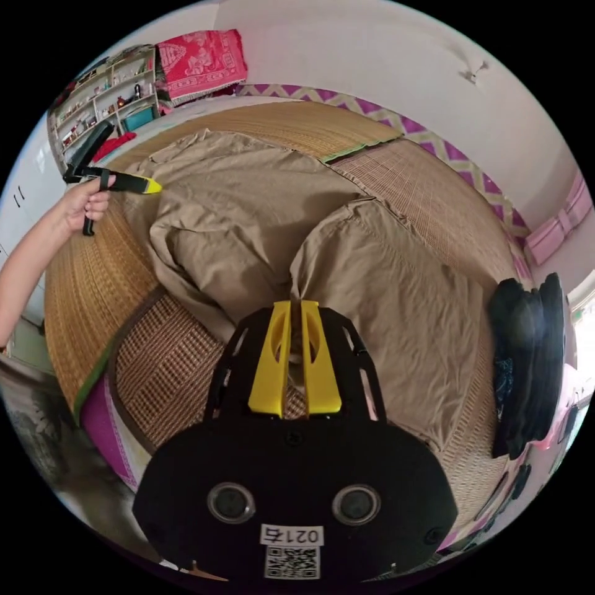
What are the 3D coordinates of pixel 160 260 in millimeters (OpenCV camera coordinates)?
(-205, -65, 207)

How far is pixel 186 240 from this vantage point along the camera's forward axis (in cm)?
21.4

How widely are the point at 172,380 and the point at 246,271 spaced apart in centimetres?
17.8

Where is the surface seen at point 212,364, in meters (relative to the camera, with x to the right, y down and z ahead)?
(-0.112, 0.076, 0.201)

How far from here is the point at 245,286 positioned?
0.221 meters

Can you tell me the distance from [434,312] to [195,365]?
1.267 ft

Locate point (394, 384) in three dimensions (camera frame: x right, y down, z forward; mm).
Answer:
(138, 117, 220)

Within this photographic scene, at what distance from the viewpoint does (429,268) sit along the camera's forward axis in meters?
0.297

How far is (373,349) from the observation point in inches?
9.28

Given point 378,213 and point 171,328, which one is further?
point 378,213

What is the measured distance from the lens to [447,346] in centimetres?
23.9

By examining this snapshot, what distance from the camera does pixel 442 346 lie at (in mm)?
239

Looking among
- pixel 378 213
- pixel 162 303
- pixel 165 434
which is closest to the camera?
pixel 165 434

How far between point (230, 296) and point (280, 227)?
130mm

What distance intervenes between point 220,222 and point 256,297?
135 millimetres

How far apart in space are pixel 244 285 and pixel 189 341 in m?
0.108

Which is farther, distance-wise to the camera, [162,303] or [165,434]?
[162,303]

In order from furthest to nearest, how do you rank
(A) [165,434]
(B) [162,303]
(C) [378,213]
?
(C) [378,213] → (B) [162,303] → (A) [165,434]

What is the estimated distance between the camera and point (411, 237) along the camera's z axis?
318mm

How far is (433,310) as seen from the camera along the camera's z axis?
262 mm

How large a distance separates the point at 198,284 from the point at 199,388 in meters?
0.133

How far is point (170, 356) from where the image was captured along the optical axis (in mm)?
193

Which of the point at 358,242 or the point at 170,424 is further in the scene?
the point at 358,242
